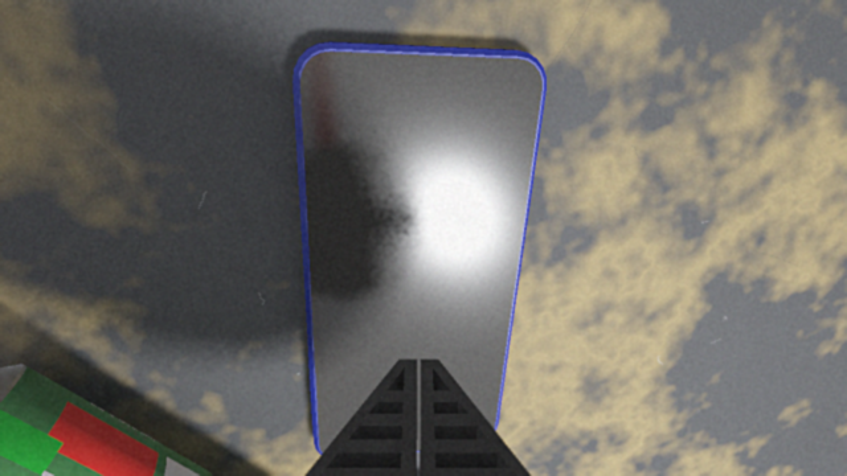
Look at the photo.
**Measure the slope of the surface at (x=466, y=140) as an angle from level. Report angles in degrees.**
0 degrees

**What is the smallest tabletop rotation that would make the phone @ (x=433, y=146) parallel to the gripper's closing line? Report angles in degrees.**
88 degrees

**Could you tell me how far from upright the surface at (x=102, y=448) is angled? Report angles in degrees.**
3 degrees

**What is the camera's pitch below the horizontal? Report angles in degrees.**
64 degrees

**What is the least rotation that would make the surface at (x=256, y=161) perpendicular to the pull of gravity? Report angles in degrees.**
0 degrees

